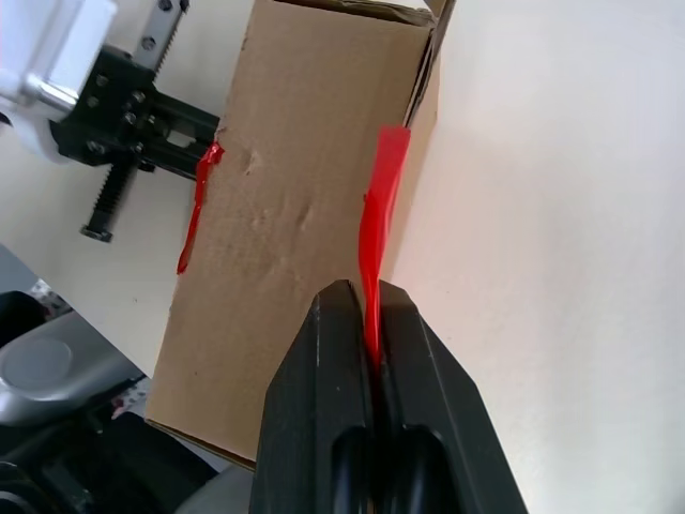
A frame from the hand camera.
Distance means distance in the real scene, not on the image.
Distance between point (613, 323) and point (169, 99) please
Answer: 23.6 cm
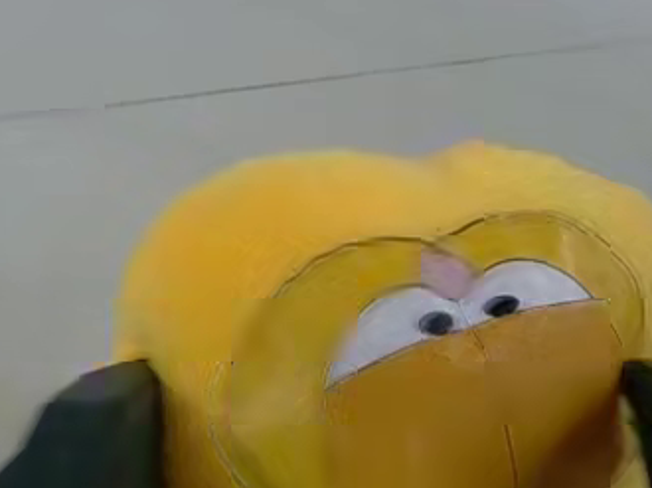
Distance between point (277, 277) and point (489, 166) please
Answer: 4.2 cm
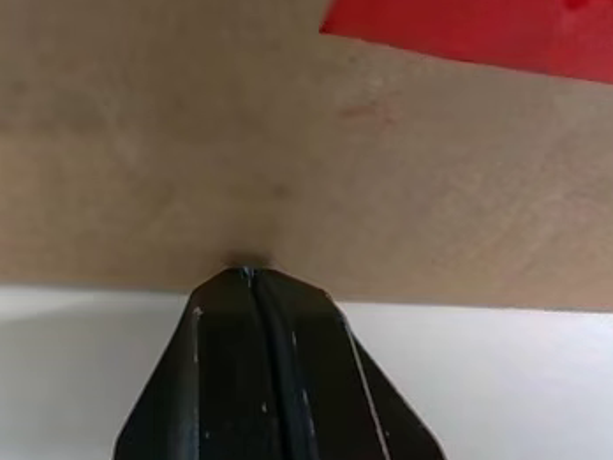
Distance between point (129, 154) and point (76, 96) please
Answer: 1.0 cm
